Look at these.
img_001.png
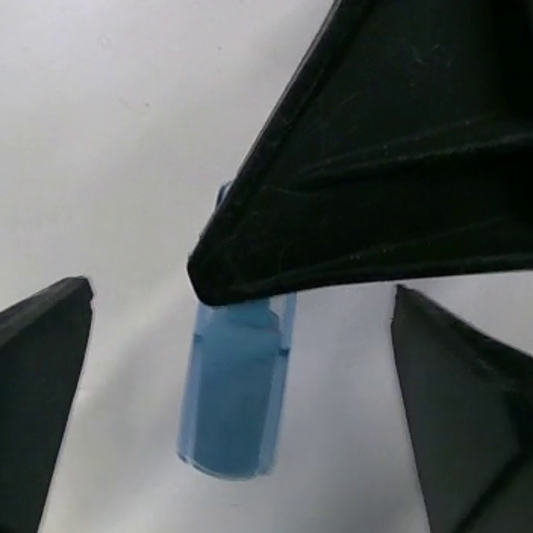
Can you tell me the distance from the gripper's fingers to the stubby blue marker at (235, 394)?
About 2.3 cm.
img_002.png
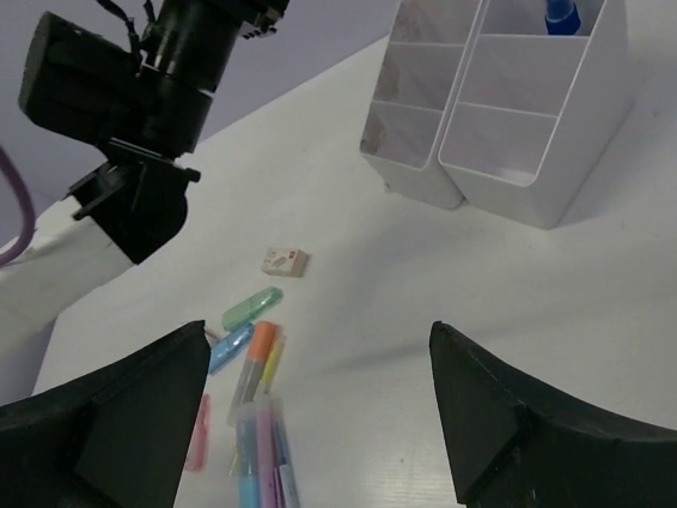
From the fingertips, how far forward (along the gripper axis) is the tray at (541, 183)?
About 19.2 cm.
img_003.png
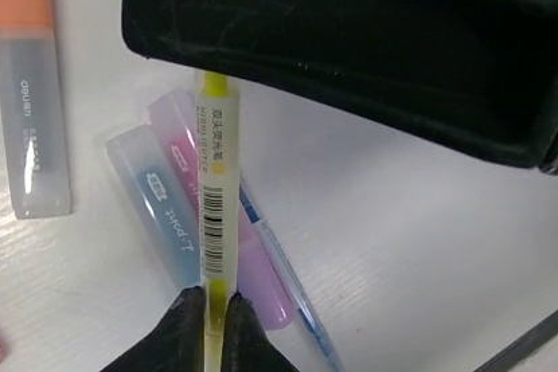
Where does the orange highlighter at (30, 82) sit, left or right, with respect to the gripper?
Left.
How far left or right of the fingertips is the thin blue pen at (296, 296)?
Right by 3.5 cm.
